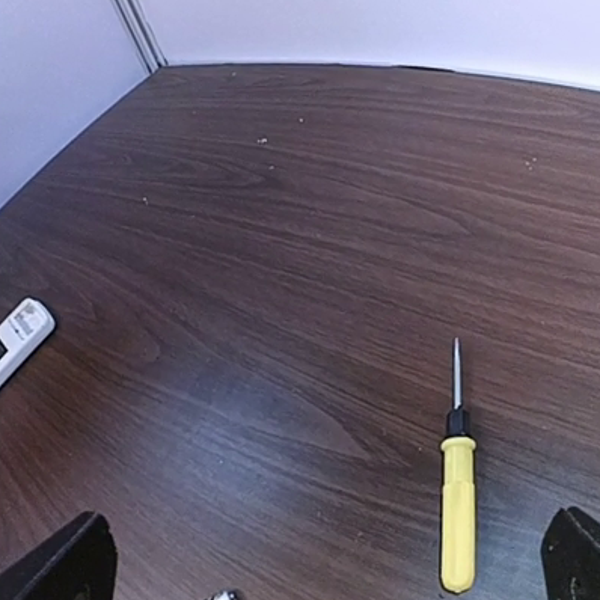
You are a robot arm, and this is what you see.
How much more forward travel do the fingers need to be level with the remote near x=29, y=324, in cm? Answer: 29.6 cm
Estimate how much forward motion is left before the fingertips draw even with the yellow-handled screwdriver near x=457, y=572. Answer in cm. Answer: 7.5 cm
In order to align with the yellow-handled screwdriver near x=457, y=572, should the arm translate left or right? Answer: right
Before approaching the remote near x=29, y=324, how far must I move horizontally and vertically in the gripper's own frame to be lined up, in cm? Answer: left 26.9 cm, down 11.8 cm
